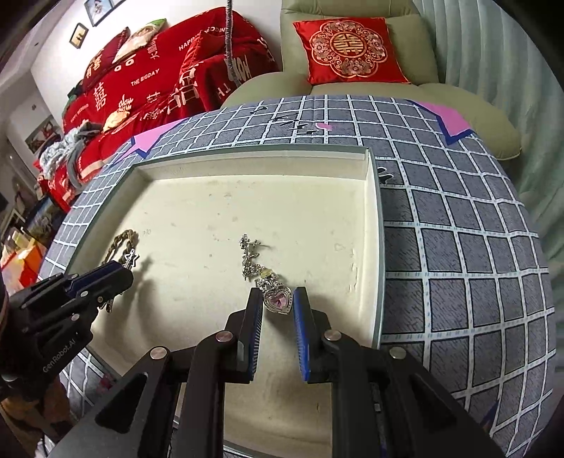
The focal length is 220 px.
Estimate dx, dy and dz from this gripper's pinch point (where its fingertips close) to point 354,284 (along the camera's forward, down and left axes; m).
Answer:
(0.002, -0.008, -0.049)

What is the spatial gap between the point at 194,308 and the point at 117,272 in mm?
73

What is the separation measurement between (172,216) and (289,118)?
20.3 centimetres

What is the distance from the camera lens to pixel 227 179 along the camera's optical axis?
0.21 metres

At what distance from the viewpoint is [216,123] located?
0.32 meters

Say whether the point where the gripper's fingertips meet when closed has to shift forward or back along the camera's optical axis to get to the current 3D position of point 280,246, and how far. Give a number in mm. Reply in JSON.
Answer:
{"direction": "forward", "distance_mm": 29}

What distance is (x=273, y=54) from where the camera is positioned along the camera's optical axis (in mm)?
1011

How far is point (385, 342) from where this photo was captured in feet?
0.35

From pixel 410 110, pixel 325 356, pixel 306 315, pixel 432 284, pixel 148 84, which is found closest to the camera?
pixel 325 356

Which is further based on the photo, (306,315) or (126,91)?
(126,91)

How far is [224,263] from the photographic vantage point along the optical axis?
158 millimetres

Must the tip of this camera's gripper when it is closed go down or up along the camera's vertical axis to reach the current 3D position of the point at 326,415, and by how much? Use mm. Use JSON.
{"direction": "down", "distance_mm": 62}

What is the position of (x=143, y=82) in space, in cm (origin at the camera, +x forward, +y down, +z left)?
(105.5, -118.2, 99.0)

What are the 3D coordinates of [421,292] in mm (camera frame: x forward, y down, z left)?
(119, 34, -97)

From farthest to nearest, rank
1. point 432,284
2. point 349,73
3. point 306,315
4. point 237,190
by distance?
point 349,73, point 237,190, point 432,284, point 306,315

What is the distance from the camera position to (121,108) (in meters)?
1.19

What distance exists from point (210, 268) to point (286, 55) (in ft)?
3.59

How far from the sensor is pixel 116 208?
22.1cm

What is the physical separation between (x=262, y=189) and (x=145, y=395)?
0.18m

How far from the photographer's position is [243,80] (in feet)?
2.68

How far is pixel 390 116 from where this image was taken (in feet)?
0.80

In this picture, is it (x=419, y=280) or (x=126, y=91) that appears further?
(x=126, y=91)

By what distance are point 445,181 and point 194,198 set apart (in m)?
0.26

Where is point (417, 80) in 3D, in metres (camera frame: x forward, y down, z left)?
(0.594, -0.703, -0.618)

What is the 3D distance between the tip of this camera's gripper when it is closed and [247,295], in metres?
0.02

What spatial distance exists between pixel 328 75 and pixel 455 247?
80.8cm
